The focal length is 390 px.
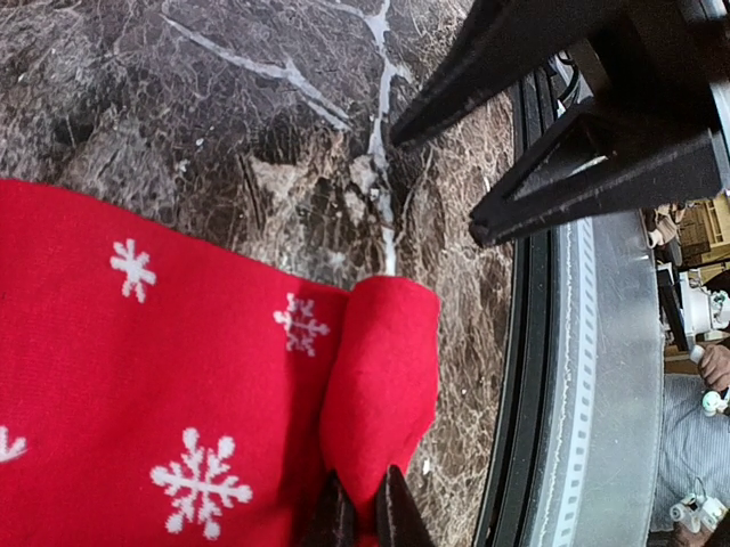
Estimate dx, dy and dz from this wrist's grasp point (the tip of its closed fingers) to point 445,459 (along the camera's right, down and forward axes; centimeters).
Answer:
(3.1, 1.7, 4.1)

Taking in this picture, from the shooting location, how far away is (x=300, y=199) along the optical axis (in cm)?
11.2

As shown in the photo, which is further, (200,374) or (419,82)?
(419,82)

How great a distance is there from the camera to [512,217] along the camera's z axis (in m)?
0.100

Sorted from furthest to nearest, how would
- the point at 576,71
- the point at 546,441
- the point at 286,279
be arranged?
the point at 576,71 > the point at 546,441 > the point at 286,279

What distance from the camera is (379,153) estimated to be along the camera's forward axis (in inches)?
5.42

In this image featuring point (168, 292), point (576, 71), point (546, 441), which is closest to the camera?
point (168, 292)

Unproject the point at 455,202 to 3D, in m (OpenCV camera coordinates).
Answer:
(0.043, -0.031, 0.163)

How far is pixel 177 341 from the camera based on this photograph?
0.075 meters

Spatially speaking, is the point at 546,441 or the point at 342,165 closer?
the point at 342,165

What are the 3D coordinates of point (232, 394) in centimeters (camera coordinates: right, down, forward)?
(-2.7, 2.6, 8.1)

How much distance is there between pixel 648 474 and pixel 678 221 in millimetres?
422

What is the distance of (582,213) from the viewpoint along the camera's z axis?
0.290 ft

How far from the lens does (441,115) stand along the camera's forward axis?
0.280ft

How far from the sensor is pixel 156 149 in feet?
0.284

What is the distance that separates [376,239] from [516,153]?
14.1cm

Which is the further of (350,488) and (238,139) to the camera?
(238,139)

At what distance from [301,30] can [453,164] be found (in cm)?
8.7

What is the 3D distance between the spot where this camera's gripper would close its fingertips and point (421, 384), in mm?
29

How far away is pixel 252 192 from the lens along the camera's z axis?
0.102 meters

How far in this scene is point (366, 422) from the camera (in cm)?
8.2

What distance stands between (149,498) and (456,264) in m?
0.133

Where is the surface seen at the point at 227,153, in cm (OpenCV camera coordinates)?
(-3.5, -3.3, 9.9)

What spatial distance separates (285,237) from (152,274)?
0.042 m

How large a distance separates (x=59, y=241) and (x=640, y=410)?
1.591 feet

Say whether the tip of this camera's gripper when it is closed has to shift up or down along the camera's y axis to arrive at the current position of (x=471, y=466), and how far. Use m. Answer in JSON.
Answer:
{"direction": "down", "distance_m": 0.026}

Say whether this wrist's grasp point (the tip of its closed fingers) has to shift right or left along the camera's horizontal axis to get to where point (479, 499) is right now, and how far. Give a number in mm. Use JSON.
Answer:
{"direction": "right", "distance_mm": 50}
